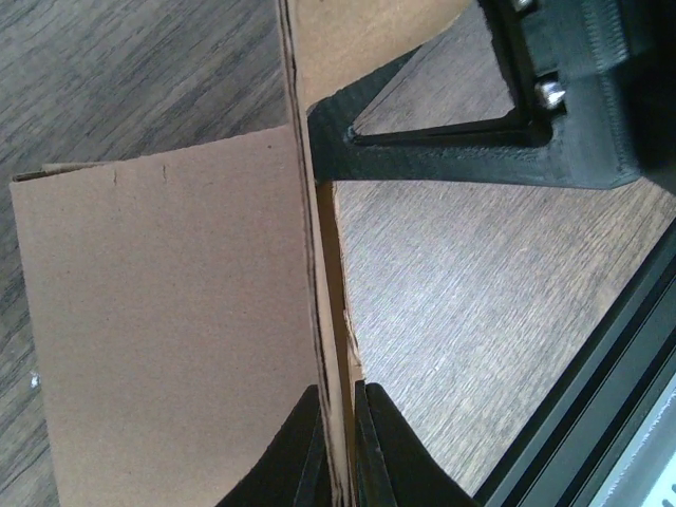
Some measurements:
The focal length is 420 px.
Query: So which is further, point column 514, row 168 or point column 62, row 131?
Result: point column 62, row 131
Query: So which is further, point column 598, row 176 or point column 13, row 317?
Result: point column 13, row 317
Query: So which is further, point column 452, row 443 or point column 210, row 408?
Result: point column 452, row 443
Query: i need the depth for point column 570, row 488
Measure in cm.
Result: 23.3 centimetres
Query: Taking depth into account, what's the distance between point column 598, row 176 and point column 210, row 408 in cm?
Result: 10.9 centimetres
